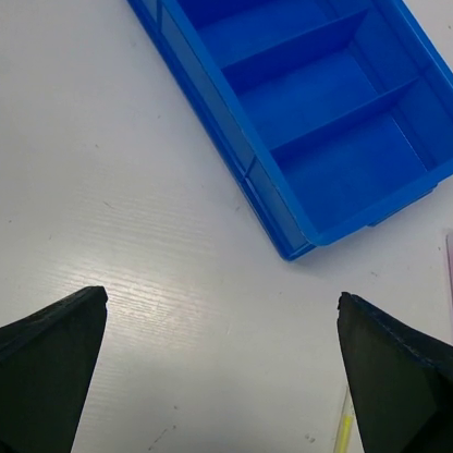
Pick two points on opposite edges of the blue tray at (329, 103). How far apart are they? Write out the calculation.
Real span ≈ 20.5 cm
Opposite edges: (207, 130), (407, 10)
Apparent span = sqrt((407 - 207)^2 + (130 - 10)^2) = 233 px
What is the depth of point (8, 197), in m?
0.366
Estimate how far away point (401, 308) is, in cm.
40.3
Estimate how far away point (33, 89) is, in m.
0.390
